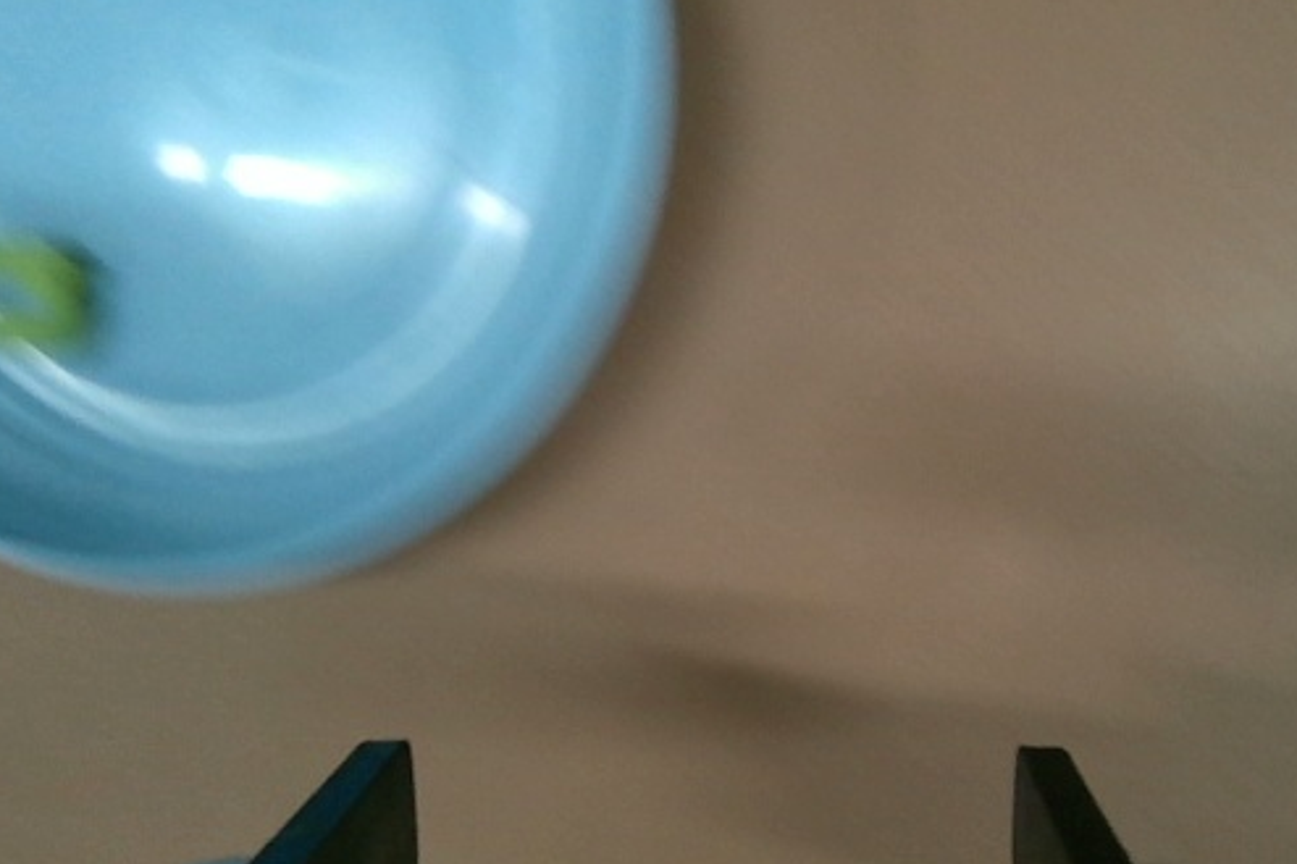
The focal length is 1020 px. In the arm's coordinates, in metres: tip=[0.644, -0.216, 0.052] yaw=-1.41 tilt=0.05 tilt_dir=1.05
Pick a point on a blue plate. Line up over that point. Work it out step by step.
Blue plate: pixel (300, 53)
Going straight down, the gripper lands at: (741, 690)
Offset right in the image ≈ -0.089 m
Offset up in the image ≈ 0.137 m
Image right, in the arm's axes = (cos(yaw), sin(yaw)) = (cos(-1.41), sin(-1.41)) = (0.160, -0.987)
Image up, in the arm's axes = (-sin(yaw), cos(yaw)) = (0.987, 0.160)
Move = offset right * image right + offset up * image up = -0.089 * (0.160, -0.987) + 0.137 * (0.987, 0.160) = (0.121, 0.110) m
New position = tip + move = (0.644, -0.216) + (0.121, 0.110) = (0.765, -0.106) m
Length of the move = sqrt(0.121^2 + 0.110^2) = 0.164 m
Already lined up (within 0.02 m)? 0.164 >= 0.02, so no
